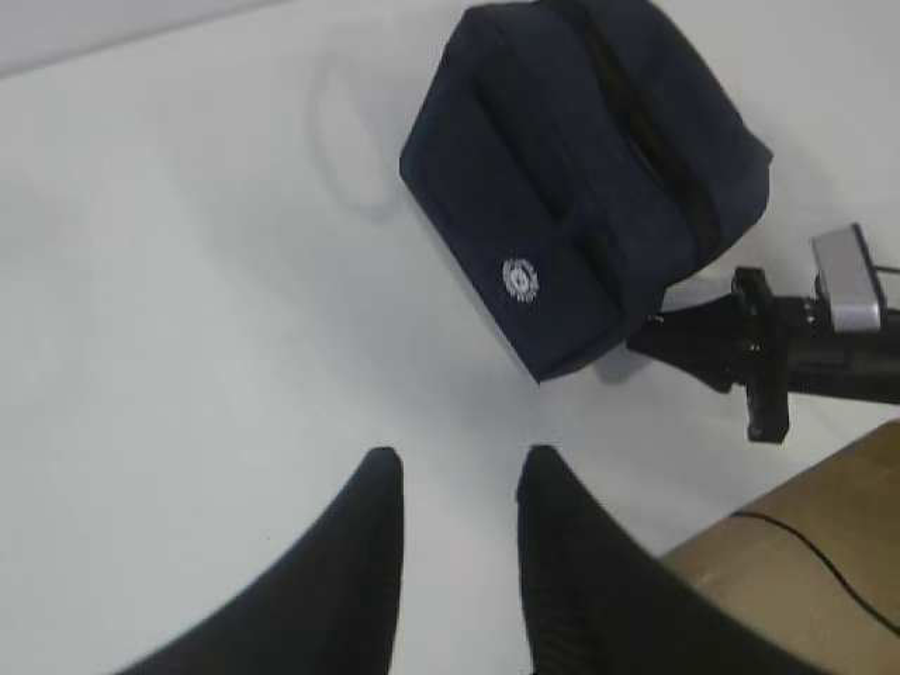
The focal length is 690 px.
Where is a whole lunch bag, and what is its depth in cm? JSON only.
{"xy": [582, 162], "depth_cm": 39.4}
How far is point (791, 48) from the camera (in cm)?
69.1
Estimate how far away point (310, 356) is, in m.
0.517
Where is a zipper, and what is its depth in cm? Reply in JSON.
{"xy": [654, 148], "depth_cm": 41.5}
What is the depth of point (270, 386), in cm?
50.6
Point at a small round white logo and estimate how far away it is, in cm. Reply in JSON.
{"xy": [521, 277], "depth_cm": 47.2}
